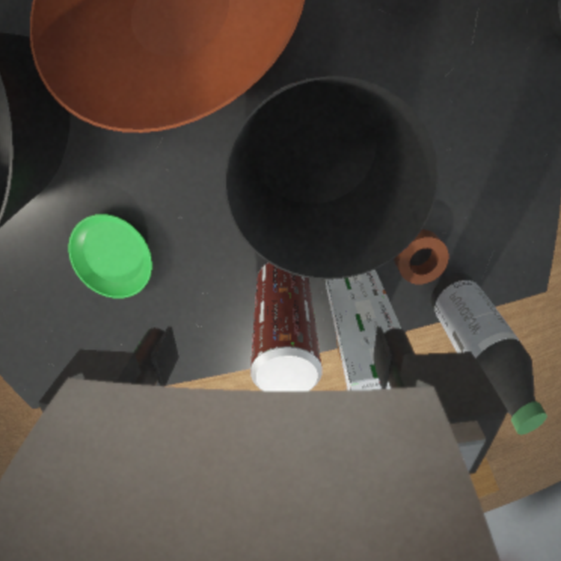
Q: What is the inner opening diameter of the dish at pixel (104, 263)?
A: 9.2 cm
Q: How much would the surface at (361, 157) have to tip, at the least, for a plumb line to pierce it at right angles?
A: 0 deg
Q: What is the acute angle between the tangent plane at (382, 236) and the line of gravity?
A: 0 deg
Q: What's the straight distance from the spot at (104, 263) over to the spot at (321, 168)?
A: 24.1 cm
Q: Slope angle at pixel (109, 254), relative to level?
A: 0 deg
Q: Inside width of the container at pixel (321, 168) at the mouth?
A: 11.1 cm
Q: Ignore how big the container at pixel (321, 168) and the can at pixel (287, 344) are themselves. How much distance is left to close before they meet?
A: 5.8 cm
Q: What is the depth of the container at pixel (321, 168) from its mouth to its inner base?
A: 12.7 cm
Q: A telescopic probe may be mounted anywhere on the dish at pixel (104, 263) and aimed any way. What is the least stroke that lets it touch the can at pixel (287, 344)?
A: 10.8 cm
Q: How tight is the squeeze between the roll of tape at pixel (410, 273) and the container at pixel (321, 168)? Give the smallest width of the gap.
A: 7.4 cm
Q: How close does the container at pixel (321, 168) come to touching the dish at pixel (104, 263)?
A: 12.2 cm
